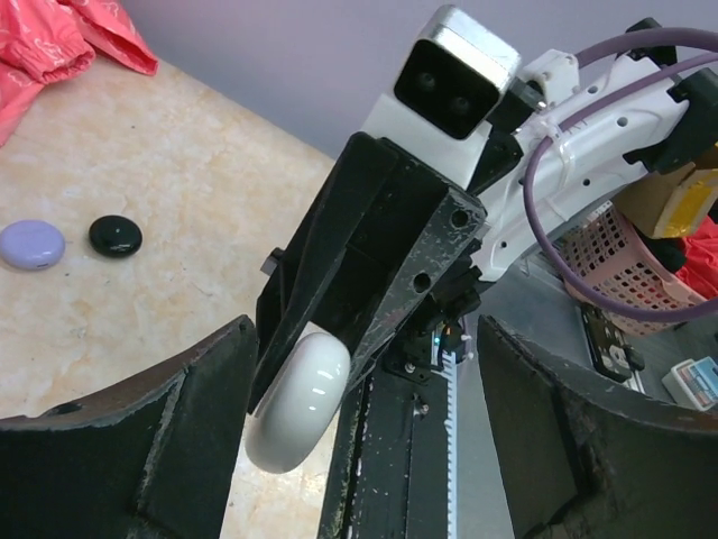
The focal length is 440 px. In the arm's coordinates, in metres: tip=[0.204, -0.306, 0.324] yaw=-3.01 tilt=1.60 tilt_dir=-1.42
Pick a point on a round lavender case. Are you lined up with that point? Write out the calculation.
Round lavender case: pixel (30, 244)
Going straight down, the gripper lands at: (350, 345)
Offset right in the image ≈ -0.205 m
Offset up in the image ≈ 0.189 m
Image right, in the arm's axes = (cos(yaw), sin(yaw)) = (cos(-3.01), sin(-3.01)) = (-0.991, -0.131)
Image up, in the arm's axes = (-sin(yaw), cos(yaw)) = (0.131, -0.991)
Move = offset right · image right + offset up · image up = -0.205 · (-0.991, -0.131) + 0.189 · (0.131, -0.991) = (0.228, -0.160) m
New position = tip + move = (0.204, -0.306) + (0.228, -0.160) = (0.432, -0.466) m
Distance to move = √(0.228² + (-0.160)²) = 0.279 m
Lined up (within 0.02 m)? 0.279 ≥ 0.02, so no
